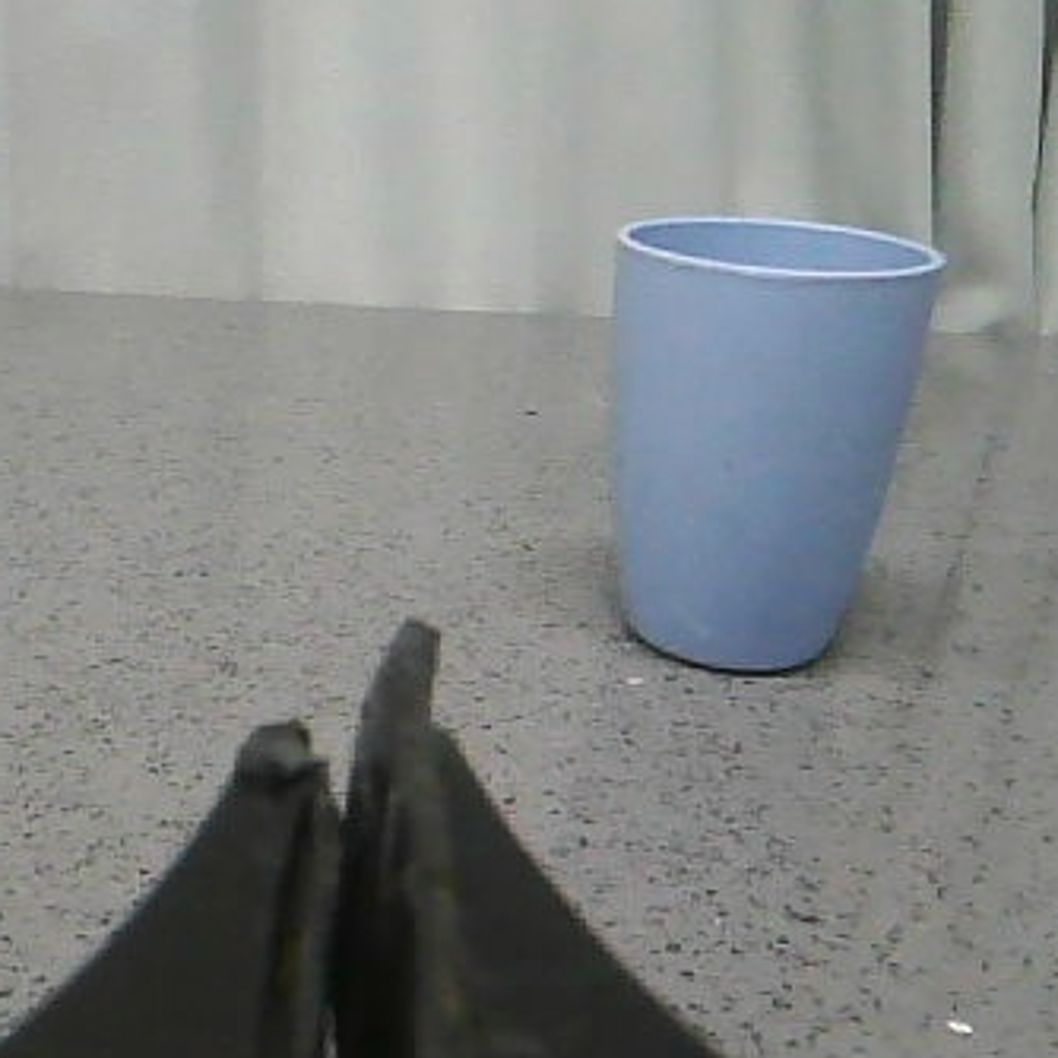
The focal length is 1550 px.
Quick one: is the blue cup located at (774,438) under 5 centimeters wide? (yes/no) no
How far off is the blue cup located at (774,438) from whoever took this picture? 36.5 centimeters, roughly.
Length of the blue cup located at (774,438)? Around 12.4 centimeters, longest side.
